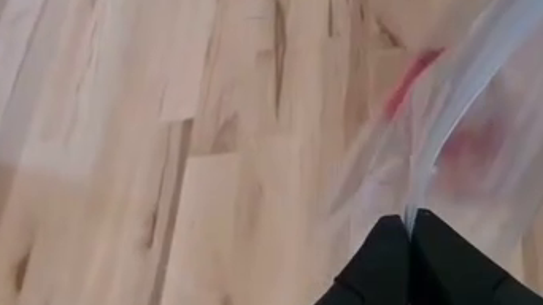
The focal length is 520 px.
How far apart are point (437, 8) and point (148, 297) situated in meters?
0.272

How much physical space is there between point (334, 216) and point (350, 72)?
10.1cm

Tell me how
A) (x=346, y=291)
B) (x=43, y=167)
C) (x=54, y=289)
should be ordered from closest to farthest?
(x=346, y=291), (x=54, y=289), (x=43, y=167)

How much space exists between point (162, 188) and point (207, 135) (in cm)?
4.9

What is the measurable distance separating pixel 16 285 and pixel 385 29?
0.334 m

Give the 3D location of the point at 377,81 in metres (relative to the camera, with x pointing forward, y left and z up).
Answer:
(0.333, -0.070, 0.047)

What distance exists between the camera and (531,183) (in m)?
0.259

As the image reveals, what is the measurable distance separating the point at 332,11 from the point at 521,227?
0.679 ft

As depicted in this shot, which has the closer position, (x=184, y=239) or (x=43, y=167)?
(x=184, y=239)

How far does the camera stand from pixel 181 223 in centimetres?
36.7

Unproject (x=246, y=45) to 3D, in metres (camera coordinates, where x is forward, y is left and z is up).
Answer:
(0.405, 0.017, 0.082)

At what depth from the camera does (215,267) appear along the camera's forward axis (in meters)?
0.339

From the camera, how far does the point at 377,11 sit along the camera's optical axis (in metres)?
0.356

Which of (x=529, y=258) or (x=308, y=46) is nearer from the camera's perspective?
(x=529, y=258)

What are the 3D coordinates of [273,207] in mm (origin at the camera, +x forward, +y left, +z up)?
(335, -3, -35)

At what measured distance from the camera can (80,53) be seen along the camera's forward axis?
0.505 metres

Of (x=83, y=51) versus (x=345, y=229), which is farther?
(x=83, y=51)

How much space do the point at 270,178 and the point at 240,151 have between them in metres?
0.035

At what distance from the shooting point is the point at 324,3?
38.3 centimetres

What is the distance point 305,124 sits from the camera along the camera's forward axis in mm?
348

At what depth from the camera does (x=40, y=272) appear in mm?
416

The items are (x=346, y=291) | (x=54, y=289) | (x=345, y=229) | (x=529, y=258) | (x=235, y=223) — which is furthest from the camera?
(x=54, y=289)

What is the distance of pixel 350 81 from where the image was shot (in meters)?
0.344
